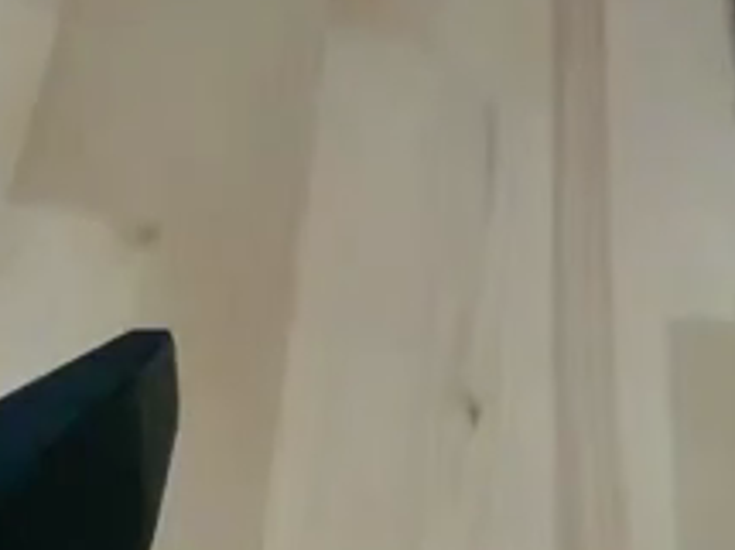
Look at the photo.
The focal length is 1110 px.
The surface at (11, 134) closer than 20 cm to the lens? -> no
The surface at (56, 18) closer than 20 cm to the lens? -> no
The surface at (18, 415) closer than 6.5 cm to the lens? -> no
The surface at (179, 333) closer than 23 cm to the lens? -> no
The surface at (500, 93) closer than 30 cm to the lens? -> no
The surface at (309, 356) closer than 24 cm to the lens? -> no
